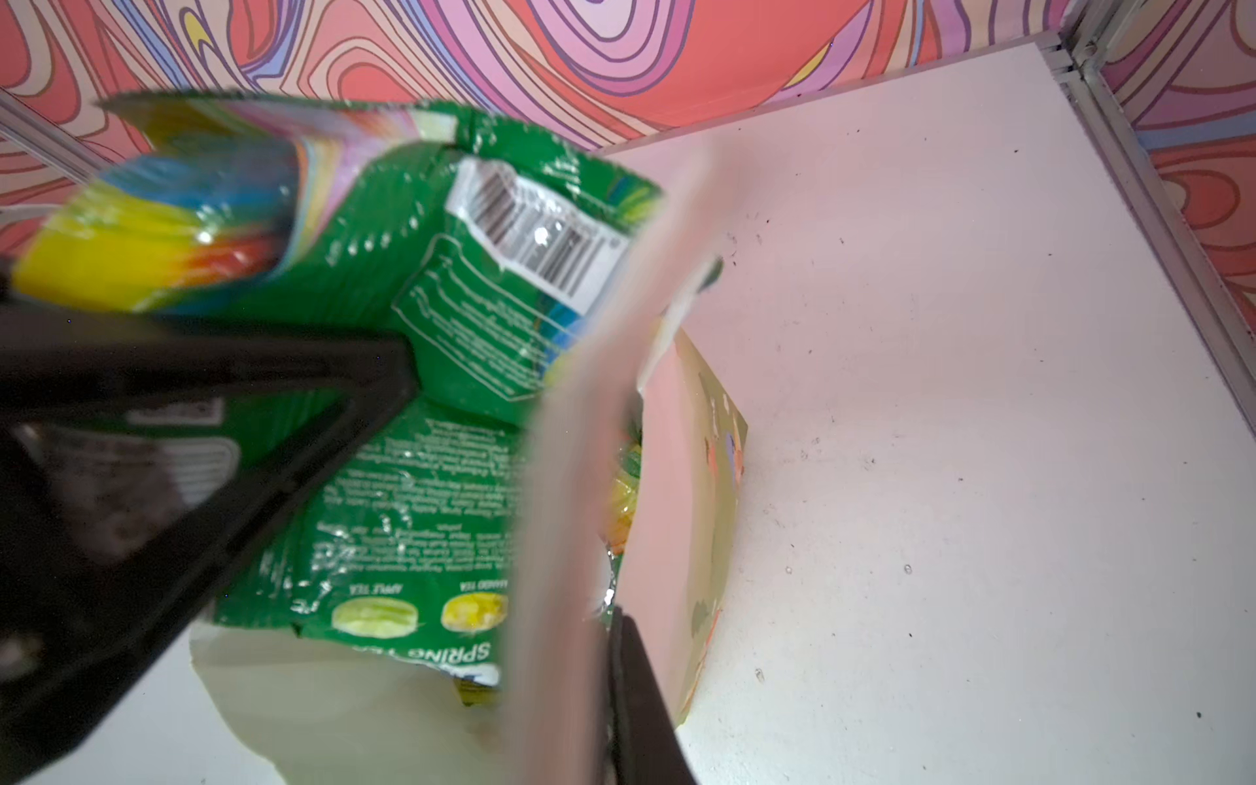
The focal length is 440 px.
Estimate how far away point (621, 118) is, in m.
0.549
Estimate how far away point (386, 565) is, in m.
0.098
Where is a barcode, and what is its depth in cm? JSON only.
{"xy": [530, 227], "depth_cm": 8.3}
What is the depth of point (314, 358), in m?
0.083
